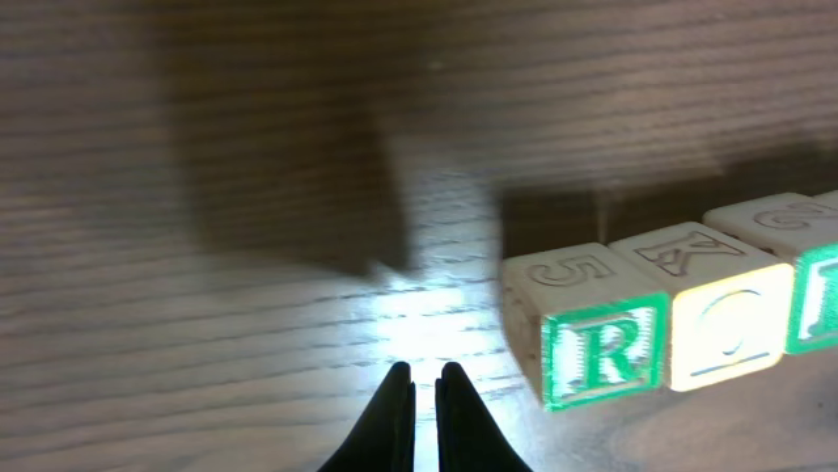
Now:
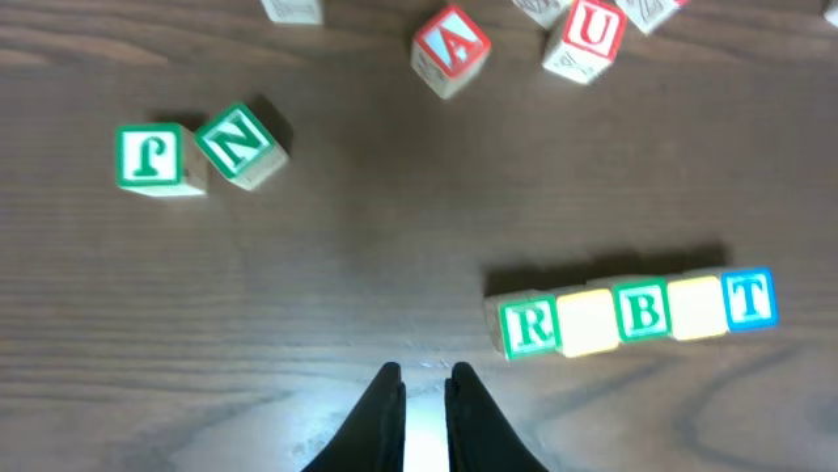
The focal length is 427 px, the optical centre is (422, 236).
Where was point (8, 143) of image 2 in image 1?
out of view
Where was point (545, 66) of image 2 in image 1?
out of view
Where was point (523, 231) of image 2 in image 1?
[588, 118]
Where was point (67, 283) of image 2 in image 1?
out of view
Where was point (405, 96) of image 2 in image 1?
out of view
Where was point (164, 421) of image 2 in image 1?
out of view
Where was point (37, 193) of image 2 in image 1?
out of view
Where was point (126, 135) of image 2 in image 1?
out of view
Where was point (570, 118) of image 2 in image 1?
out of view
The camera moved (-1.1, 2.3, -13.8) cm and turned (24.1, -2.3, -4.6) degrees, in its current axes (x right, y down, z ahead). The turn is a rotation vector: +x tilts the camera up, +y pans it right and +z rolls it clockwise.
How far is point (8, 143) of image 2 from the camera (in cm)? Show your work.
Match in image 1: out of view, so can't triangulate
Depth ~ 22.2 cm
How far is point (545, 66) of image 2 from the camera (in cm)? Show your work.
Match in image 1: out of view, so can't triangulate
Depth ~ 25.1 cm
